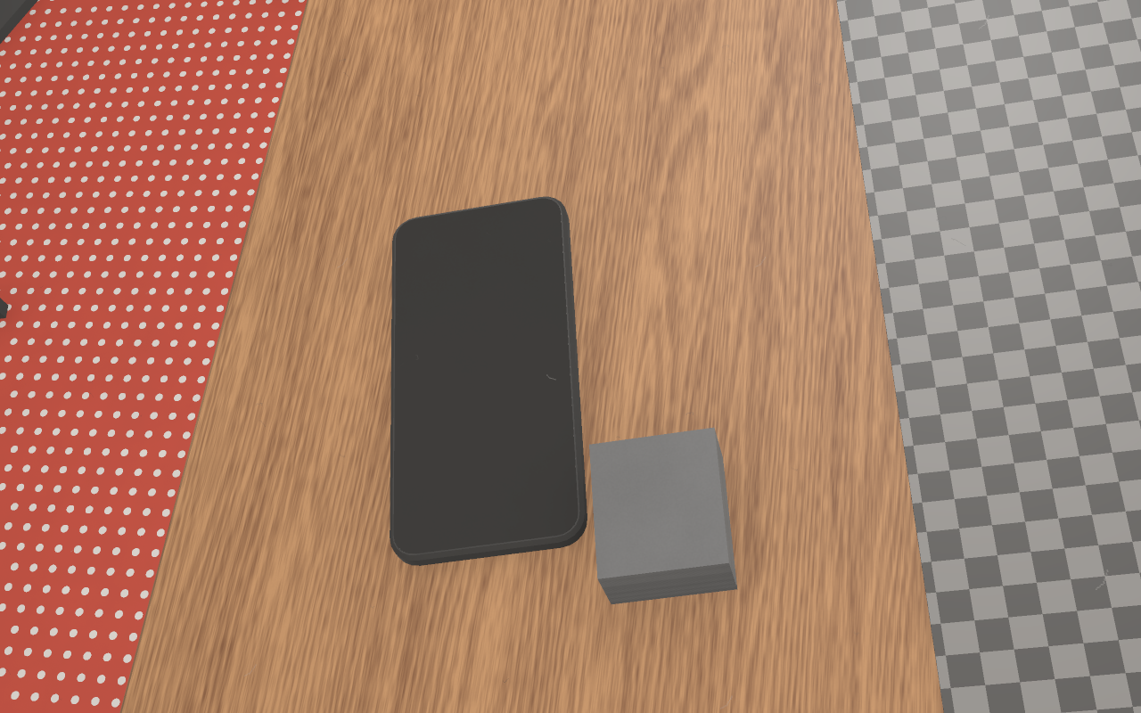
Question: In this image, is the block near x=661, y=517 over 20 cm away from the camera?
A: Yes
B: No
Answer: A

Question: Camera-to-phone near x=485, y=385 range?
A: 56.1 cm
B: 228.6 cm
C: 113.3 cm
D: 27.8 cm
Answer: A

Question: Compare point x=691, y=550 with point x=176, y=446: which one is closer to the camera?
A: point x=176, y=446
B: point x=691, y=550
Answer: B

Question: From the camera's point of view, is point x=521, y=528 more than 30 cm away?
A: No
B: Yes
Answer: B

